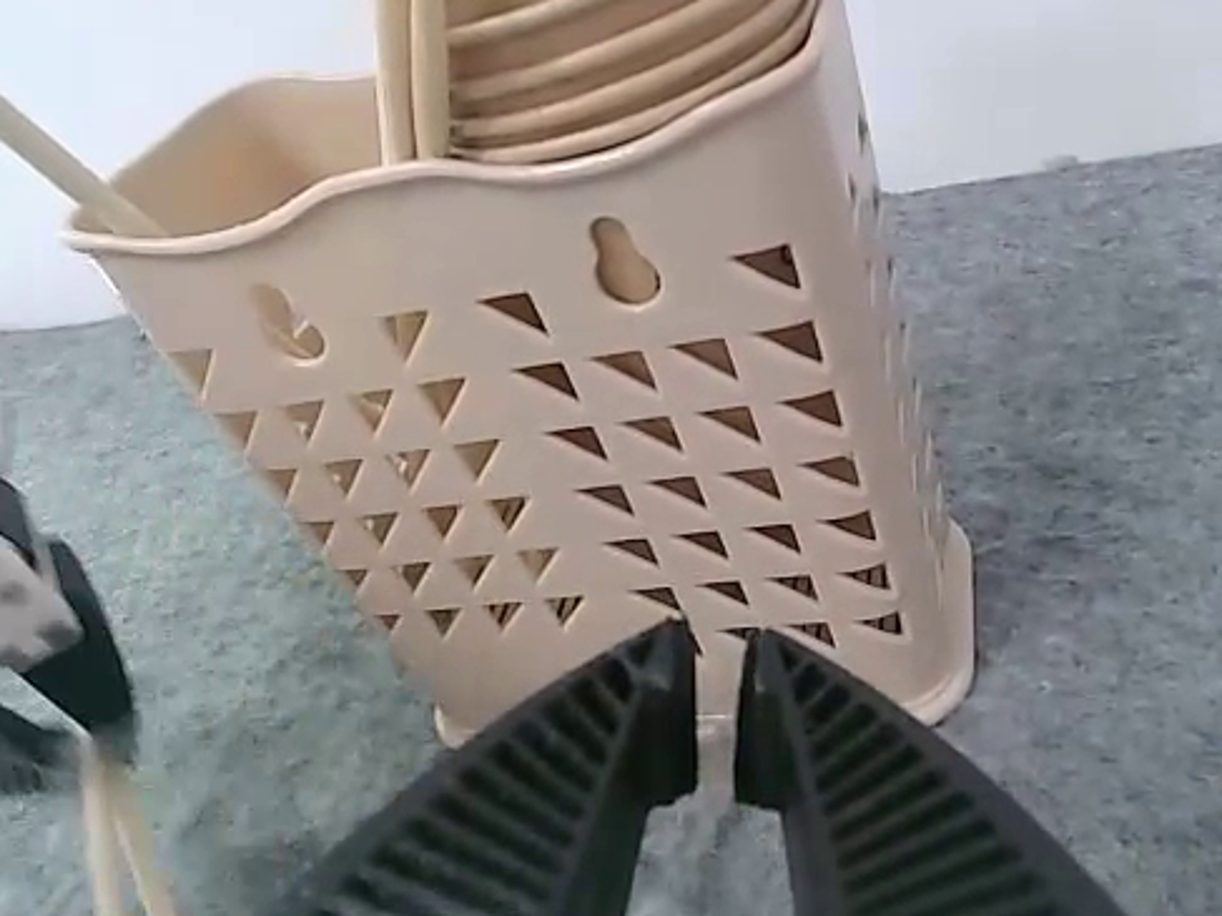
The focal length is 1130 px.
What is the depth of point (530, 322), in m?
0.213
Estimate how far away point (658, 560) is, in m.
0.256
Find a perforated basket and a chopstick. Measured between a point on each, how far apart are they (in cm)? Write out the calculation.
Perforated basket: pixel (540, 465), depth ≈ 23.9 cm
Chopstick: pixel (134, 217), depth ≈ 21.9 cm
Offset in the image plane ≈ 8.8 cm
Depth offset = 23.9 − 21.9 = 2.0 cm
Total distance = √(offset in the image plane² + depth offset²) = √(8.8² + 2.0²) = 9.0 cm
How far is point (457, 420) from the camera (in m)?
0.232
